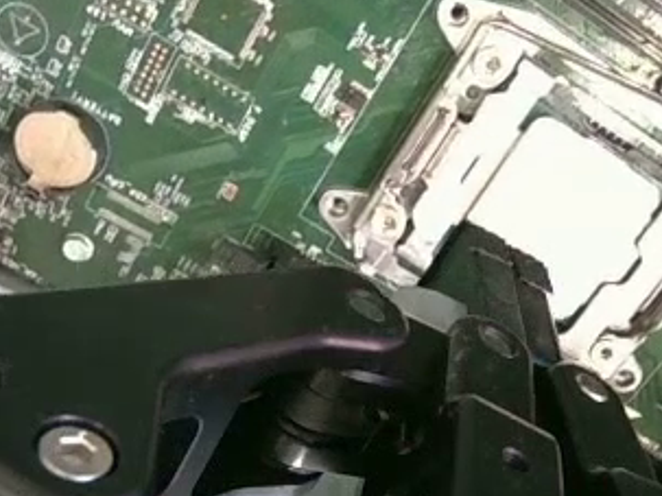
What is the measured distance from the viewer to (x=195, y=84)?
8.71 inches

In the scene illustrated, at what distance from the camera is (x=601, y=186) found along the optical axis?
0.211 metres

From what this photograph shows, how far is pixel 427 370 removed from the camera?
11.8 cm

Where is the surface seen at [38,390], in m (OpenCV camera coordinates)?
(-0.026, 0.013, 0.078)

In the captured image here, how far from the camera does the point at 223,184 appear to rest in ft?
0.754

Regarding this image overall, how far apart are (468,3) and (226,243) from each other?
8.7cm

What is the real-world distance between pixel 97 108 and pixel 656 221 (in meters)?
0.143

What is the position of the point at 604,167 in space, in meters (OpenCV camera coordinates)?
(0.067, -0.020, 0.209)

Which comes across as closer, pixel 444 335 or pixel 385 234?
pixel 444 335

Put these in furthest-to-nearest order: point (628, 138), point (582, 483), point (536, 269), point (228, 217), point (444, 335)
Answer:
point (228, 217)
point (628, 138)
point (536, 269)
point (444, 335)
point (582, 483)

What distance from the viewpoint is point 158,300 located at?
0.319 feet

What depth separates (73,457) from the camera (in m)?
0.073

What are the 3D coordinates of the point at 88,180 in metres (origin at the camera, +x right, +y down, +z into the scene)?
(-0.061, -0.017, 0.231)

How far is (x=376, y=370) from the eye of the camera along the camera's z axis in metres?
0.112

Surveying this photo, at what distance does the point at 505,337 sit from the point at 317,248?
0.110 metres

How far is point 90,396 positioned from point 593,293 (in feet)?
0.556

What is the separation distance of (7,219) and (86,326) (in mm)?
163

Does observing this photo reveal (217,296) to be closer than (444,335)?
Yes

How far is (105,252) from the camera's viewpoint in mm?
240

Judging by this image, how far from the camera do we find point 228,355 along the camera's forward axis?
0.310 feet

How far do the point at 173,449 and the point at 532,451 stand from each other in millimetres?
40

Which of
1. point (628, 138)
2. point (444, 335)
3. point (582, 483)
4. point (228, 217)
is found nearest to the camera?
point (582, 483)

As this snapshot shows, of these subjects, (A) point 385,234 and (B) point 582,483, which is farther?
(A) point 385,234
